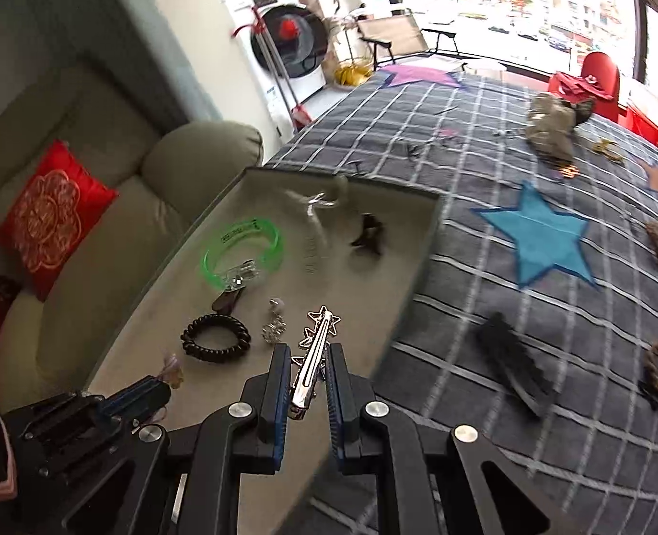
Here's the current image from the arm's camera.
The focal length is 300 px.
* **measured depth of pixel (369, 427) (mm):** 76
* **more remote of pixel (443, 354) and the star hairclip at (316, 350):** pixel (443, 354)
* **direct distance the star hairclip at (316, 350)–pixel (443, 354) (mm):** 99
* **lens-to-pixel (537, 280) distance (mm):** 192
